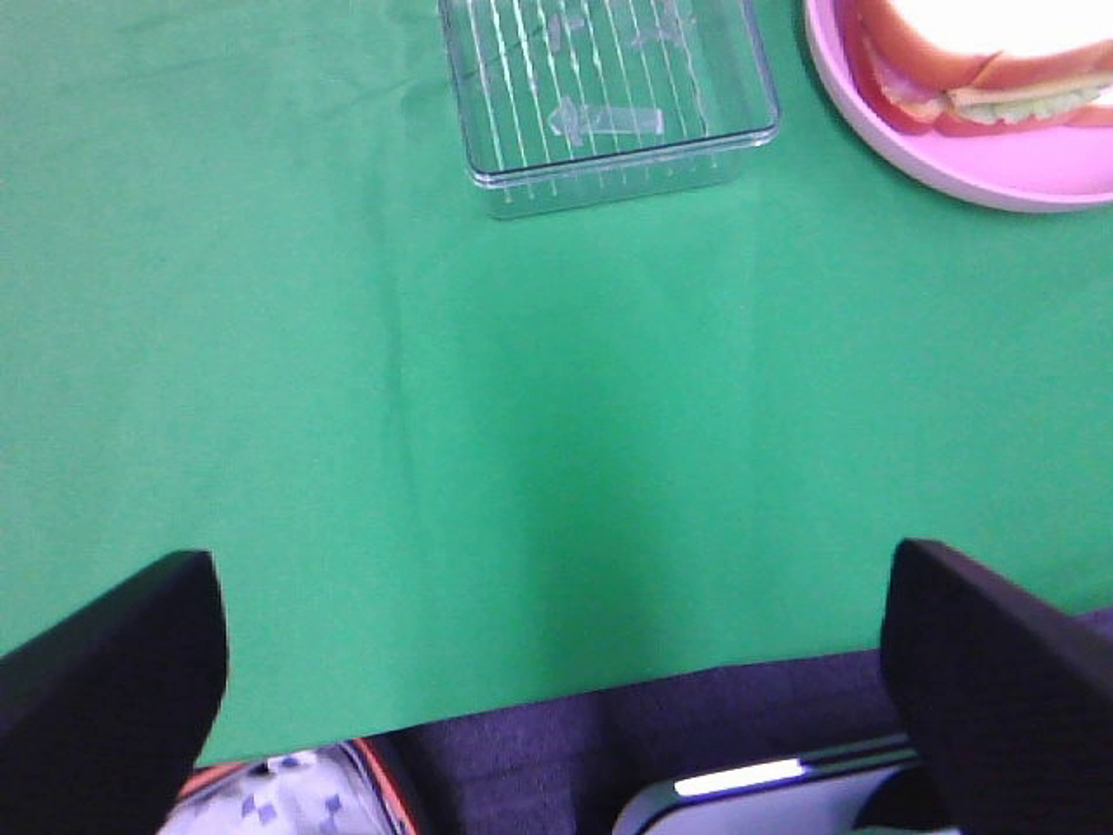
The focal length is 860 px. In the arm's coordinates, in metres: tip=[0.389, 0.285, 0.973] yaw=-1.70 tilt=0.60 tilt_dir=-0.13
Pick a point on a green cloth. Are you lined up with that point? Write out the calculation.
Green cloth: at (489, 461)
Spot straight below the gripper: (536, 591)
Gap right in the image ≈ -0.021 m
Gap up in the image ≈ 0.054 m
Image right, in the arm's axes = (cos(yaw), sin(yaw)) = (cos(-1.70), sin(-1.70)) = (-0.129, -0.992)
Image up, in the arm's axes = (-sin(yaw), cos(yaw)) = (0.992, -0.129)
Move = gap right × image right + gap up × image up = -0.021 × (-0.129, -0.992) + 0.054 × (0.992, -0.129) = (0.056, 0.014) m
Target = tip + move = (0.389, 0.285) + (0.056, 0.014) = (0.445, 0.299) m
Length of the move = √(0.056² + 0.014²) = 0.058 m
Lined up (within 0.02 m)? 0.058 ≥ 0.02, so no
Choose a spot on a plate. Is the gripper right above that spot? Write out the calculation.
Plate: at (1053, 169)
Spot straight below the gripper: (536, 591)
Gap right in the image ≈ 0.236 m
Gap up in the image ≈ 0.195 m
Image right, in the arm's axes = (cos(yaw), sin(yaw)) = (cos(-1.70), sin(-1.70)) = (-0.129, -0.992)
Image up, in the arm's axes = (-sin(yaw), cos(yaw)) = (0.992, -0.129)
Move = gap right × image right + gap up × image up = 0.236 × (-0.129, -0.992) + 0.195 × (0.992, -0.129) = (0.163, -0.259) m
Target = tip + move = (0.389, 0.285) + (0.163, -0.259) = (0.552, 0.026) m
Length of the move = √(0.163² + (-0.259)²) = 0.306 m
Lined up (within 0.02 m)? 0.306 ≥ 0.02, so no
